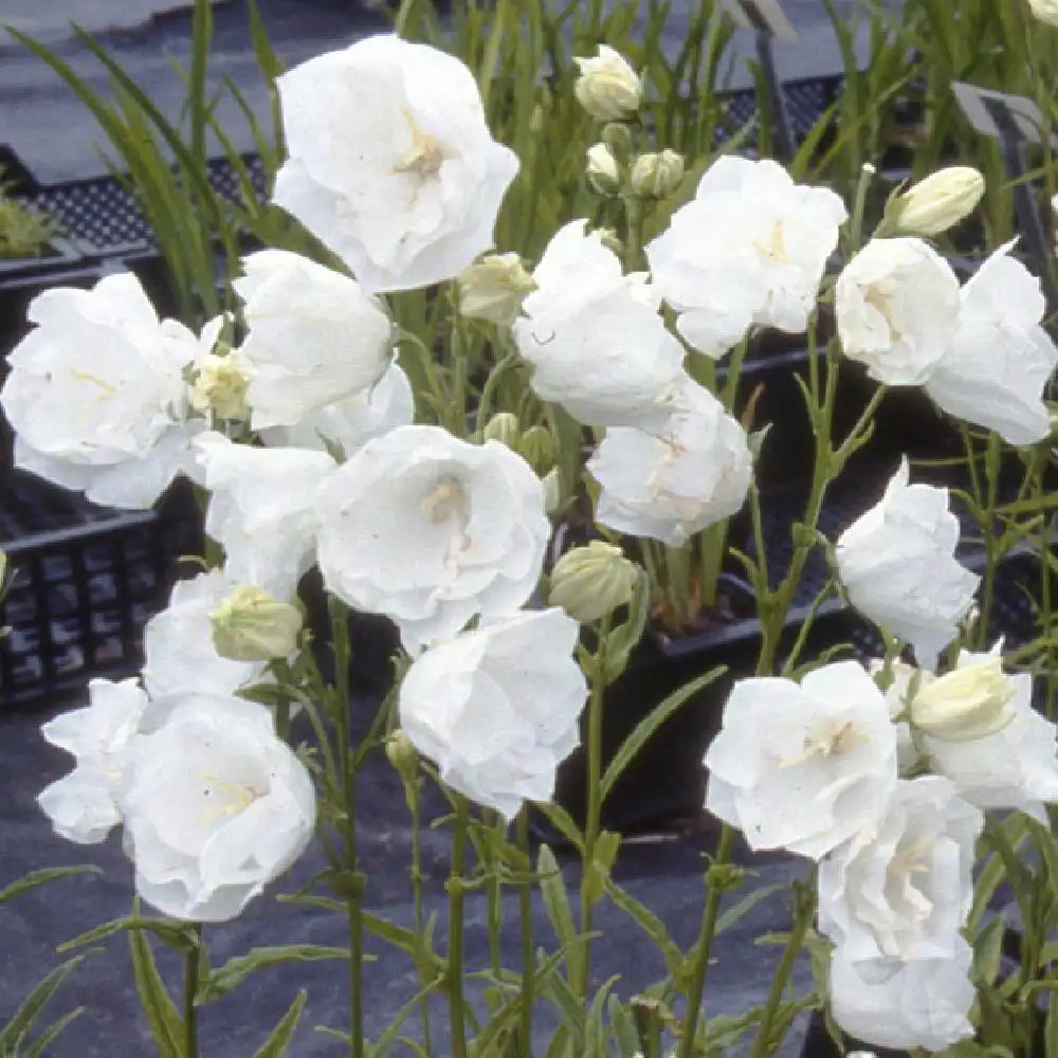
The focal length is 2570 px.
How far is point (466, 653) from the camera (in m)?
0.676
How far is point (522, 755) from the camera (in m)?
0.684
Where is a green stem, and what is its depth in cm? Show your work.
Position in the image: (593, 797)
Edge pixels: (583, 997), (602, 619)
Size in the image = sqrt((602 - 583)^2 + (997 - 619)^2) = 378 px
Actual size: about 13.3 cm
Depth = focal length * actual size / size in the image = 2570 * 13.3 / 378 = 90.4 cm
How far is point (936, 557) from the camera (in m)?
0.758
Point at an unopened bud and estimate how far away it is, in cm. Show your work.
Position in the image: (934, 202)
Edge pixels: (882, 229), (984, 178)
Size in the image = sqrt((984 - 882)^2 + (229 - 178)^2) = 114 px
Actual size: about 3.6 cm
Depth = focal length * actual size / size in the image = 2570 * 3.6 / 114 = 81.2 cm
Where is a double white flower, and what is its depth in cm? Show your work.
Position in the image: (391, 162)
Edge pixels: (332, 52), (453, 276)
Size in the image = sqrt((453 - 332)^2 + (276 - 52)^2) = 255 px
Actual size: about 6.9 cm
Depth = focal length * actual size / size in the image = 2570 * 6.9 / 255 = 69.5 cm
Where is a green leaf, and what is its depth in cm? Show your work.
Position in the image: (260, 961)
Edge pixels: (199, 986), (368, 956)
Size in the image = sqrt((368 - 199)^2 + (986 - 956)^2) = 172 px
Actual size: about 5.6 cm
Depth = focal length * actual size / size in the image = 2570 * 5.6 / 172 = 83.7 cm
